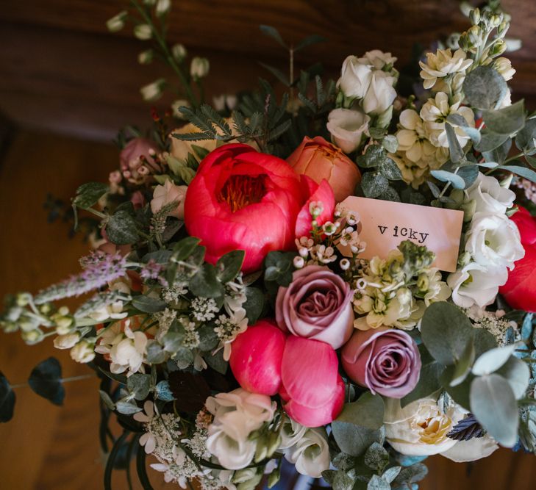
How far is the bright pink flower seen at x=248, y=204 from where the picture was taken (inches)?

20.5 inches

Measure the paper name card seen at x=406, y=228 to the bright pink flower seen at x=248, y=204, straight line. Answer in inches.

4.3 inches

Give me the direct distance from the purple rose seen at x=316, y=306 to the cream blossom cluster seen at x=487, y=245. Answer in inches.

5.0 inches

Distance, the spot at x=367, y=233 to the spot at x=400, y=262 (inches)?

2.2 inches

